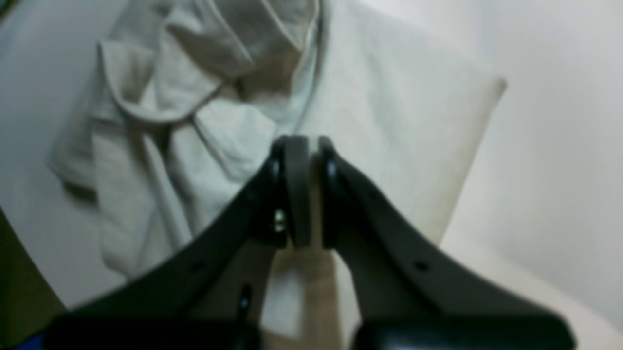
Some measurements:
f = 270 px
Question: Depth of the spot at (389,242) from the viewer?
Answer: 6.3 cm

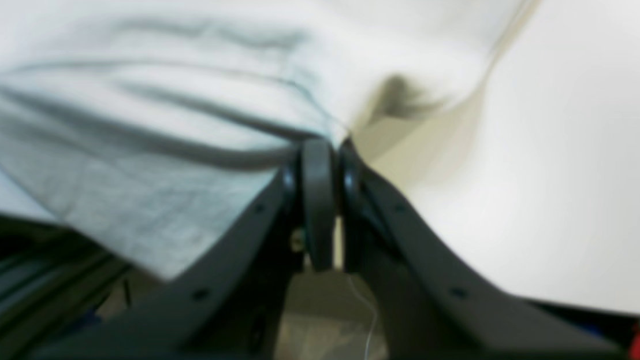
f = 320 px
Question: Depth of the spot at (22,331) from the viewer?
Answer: 24.7 cm

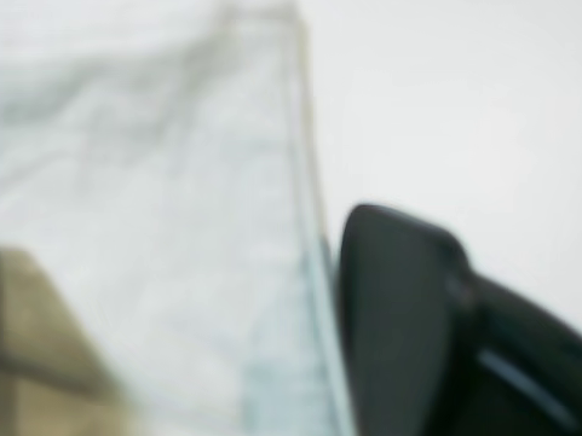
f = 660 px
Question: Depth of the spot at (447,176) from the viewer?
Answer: 12.7 cm

